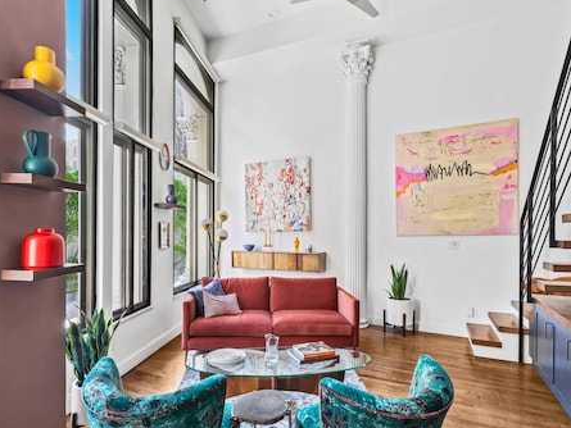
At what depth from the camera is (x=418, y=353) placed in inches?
155

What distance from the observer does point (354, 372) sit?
3319 mm

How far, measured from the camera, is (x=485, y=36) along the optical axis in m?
4.69

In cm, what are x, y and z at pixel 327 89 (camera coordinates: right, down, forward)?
(64, -188, 561)

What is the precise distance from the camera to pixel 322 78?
18.5 ft

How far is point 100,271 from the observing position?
304cm

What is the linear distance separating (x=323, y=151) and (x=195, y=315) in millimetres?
3151

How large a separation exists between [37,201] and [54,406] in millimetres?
1184

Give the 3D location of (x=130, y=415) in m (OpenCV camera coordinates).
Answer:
(-0.56, 0.72, 1.26)

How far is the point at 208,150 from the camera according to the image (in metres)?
6.13

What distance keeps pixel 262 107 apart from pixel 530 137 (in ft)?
12.4

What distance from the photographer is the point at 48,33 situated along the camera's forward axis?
215 centimetres

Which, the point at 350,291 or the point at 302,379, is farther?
the point at 350,291

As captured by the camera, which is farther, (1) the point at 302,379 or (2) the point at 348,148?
(2) the point at 348,148

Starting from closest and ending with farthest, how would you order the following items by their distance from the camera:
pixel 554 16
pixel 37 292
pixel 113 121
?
pixel 37 292
pixel 113 121
pixel 554 16

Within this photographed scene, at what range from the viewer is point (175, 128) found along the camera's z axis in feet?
15.1

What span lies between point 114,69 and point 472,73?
4184mm

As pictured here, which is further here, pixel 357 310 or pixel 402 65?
pixel 402 65

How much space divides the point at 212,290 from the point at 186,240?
1599 millimetres

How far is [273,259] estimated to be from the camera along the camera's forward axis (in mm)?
5579

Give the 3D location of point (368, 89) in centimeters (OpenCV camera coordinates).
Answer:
(119, -178, 534)

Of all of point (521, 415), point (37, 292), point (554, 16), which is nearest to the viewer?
point (37, 292)

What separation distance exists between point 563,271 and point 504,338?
159cm
